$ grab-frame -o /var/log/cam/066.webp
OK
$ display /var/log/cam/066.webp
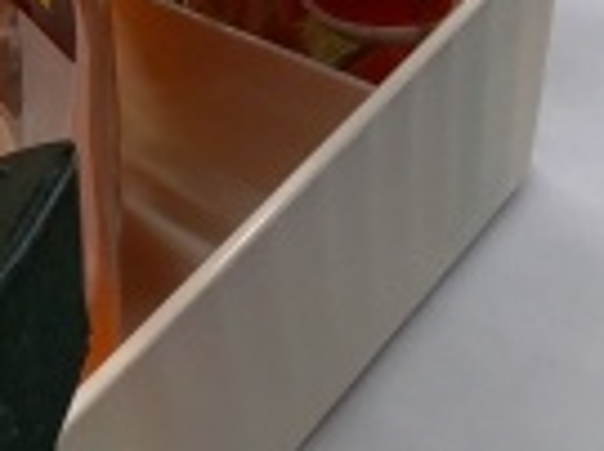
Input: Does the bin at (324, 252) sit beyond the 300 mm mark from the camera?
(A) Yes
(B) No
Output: B
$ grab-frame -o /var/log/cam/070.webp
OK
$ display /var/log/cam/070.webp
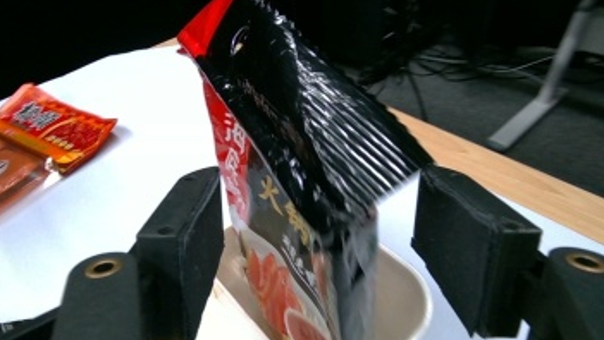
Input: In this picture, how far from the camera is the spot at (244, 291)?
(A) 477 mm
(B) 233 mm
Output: B
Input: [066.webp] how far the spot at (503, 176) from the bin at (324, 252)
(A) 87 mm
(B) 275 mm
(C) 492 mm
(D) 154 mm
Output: A
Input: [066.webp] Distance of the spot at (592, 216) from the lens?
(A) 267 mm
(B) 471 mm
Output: A
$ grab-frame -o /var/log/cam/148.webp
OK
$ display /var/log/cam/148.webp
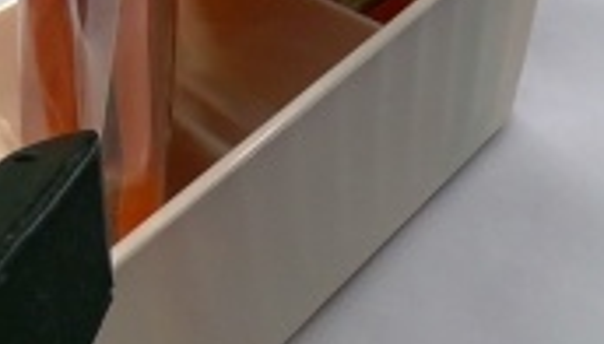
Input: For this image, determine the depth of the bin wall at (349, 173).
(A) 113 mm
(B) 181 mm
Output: B
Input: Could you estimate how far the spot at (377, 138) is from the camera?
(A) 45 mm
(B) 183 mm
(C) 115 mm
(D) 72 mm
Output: B
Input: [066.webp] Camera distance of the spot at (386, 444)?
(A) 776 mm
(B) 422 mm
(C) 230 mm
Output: C
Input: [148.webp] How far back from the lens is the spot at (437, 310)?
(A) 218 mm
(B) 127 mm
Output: A
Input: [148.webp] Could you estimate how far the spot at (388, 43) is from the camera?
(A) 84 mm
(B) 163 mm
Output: B
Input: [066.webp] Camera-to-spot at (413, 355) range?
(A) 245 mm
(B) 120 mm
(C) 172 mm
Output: A
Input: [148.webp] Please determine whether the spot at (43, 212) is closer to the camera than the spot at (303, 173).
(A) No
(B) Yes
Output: B
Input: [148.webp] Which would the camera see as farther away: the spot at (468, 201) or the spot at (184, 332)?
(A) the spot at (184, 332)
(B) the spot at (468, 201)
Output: B
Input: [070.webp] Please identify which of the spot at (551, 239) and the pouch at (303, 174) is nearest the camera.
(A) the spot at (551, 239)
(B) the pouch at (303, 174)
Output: B
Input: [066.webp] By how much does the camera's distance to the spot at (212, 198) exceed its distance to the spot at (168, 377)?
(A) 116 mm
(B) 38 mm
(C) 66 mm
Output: A
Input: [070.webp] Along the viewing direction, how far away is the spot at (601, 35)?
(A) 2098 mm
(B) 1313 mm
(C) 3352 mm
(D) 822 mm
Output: B
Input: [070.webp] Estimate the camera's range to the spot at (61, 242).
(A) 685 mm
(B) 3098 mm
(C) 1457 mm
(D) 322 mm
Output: D
